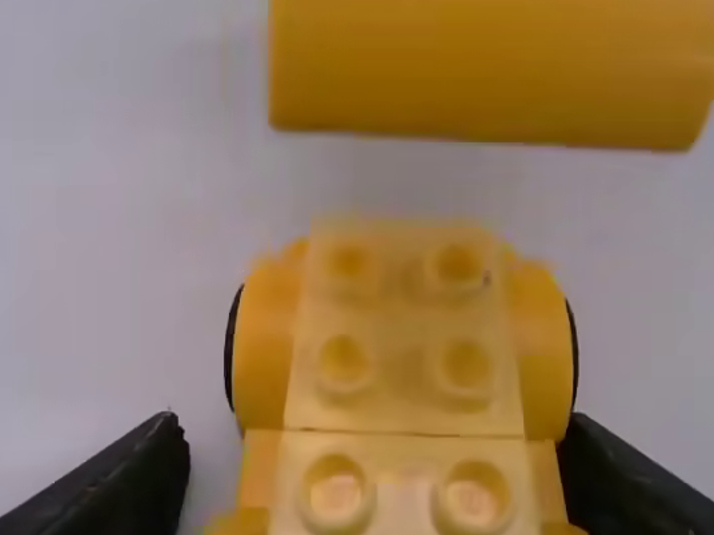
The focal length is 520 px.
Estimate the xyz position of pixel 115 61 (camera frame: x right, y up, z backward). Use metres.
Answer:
(-0.089, 0.076, -0.190)

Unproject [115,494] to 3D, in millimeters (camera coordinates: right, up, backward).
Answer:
(-31, -29, -67)

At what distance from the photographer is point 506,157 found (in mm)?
155

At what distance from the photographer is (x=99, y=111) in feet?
0.567

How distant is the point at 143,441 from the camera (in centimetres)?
7.9

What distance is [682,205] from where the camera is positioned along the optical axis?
14.2cm

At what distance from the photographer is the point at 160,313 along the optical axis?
0.411 feet

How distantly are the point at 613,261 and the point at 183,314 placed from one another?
0.355ft

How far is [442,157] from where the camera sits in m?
0.156

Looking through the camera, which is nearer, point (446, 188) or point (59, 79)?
point (446, 188)

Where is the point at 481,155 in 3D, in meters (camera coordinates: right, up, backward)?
(0.038, 0.034, -0.156)

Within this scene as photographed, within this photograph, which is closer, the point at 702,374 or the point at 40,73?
the point at 702,374

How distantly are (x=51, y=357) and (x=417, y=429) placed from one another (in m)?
0.093

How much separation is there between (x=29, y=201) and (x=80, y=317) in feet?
0.155

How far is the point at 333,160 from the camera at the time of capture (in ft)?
0.511

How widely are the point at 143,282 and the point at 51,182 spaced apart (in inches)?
2.03

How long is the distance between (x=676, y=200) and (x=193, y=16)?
0.188 meters

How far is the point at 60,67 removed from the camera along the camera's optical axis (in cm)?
18.9

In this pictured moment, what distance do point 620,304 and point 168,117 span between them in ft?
0.477

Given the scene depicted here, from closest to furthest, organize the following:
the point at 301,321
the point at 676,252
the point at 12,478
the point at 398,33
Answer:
1. the point at 398,33
2. the point at 301,321
3. the point at 12,478
4. the point at 676,252

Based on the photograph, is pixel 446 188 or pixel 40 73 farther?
pixel 40 73

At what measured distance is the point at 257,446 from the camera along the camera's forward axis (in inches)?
3.04

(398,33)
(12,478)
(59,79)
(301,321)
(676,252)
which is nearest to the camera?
(398,33)
